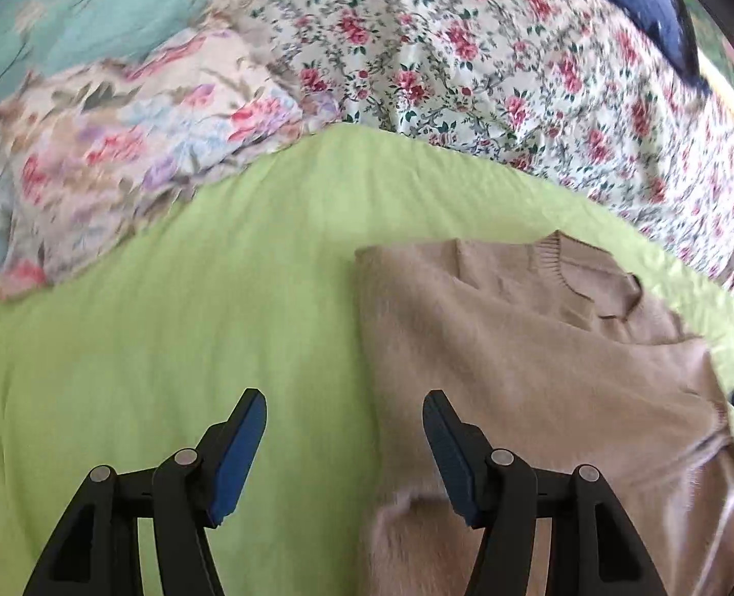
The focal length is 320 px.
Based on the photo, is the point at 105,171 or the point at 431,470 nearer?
the point at 431,470

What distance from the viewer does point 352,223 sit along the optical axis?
27.8 cm

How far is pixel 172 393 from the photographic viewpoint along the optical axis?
0.162 meters

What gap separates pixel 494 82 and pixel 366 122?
0.640 ft

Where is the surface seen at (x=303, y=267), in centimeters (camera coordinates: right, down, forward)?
(-4.9, -2.4, 24.1)

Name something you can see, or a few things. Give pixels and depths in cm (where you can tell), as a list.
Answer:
- bare green sheet (145,327): 18.7 cm
- rose-print quilt (453,61): 30.9 cm
- navy cloth (647,9)
- sweater (519,357)
- floral pillow (110,138): 19.5 cm

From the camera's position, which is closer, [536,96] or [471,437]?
[471,437]

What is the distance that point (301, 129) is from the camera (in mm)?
365

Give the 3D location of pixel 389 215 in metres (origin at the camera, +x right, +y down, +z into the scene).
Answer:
(0.022, -0.078, 0.293)

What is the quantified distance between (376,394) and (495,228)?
0.225 meters

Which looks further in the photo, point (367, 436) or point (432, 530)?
point (367, 436)

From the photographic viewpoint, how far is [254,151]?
325 mm

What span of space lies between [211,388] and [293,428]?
2.24 inches

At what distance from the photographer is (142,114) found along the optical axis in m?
0.215

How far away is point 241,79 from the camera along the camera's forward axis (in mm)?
287

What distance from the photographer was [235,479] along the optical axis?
0.073 m

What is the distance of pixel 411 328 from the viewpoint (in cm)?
19.1

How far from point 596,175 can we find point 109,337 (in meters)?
0.628
